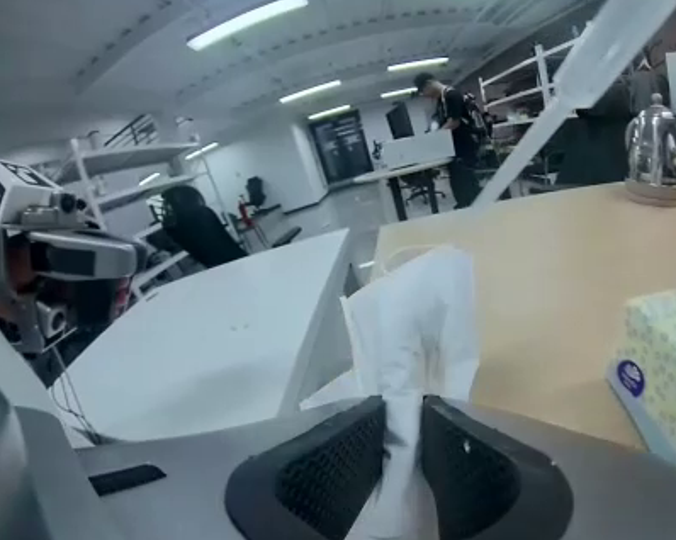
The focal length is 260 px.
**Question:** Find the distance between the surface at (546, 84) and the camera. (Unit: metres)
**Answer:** 2.154m.

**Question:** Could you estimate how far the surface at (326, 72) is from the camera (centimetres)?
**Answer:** 453.3cm.

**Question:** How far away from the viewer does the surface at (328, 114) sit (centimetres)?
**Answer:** 548.8cm.

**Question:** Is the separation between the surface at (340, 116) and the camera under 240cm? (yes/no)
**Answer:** No.

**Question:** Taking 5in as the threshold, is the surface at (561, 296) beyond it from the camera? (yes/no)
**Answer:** Yes.

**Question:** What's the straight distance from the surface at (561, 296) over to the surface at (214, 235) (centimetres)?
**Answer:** 137.5cm.

